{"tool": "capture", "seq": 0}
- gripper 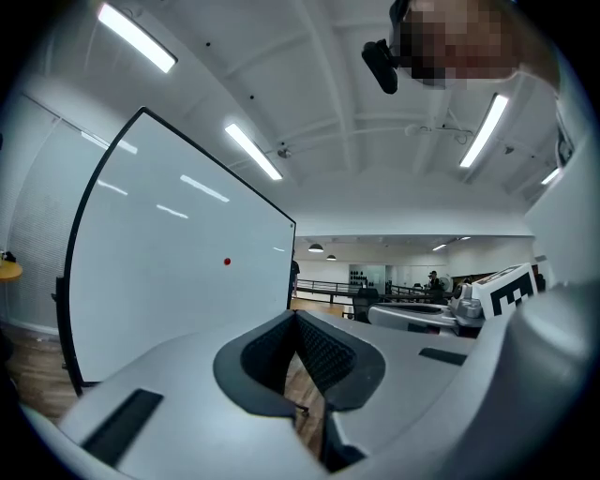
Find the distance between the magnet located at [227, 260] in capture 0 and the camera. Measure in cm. 56cm.
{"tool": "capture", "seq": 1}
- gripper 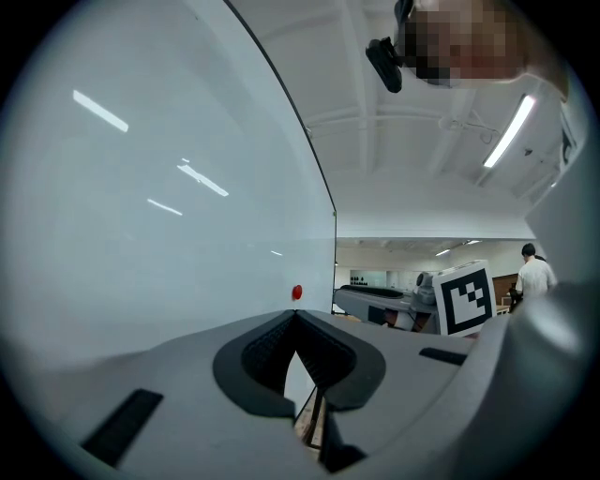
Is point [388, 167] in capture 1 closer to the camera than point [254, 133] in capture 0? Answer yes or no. No.
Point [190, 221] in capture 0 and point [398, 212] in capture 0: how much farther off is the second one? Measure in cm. 238cm.
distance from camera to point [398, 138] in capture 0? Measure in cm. 204cm.
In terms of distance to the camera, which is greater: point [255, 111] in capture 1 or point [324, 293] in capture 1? Point [324, 293] in capture 1.
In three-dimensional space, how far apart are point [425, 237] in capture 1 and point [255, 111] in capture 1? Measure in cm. 333cm.
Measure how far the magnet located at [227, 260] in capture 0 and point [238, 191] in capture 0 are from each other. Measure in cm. 33cm.
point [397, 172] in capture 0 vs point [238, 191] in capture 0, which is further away Point [397, 172] in capture 0.
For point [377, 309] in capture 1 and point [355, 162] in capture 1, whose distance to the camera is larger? Point [355, 162] in capture 1.
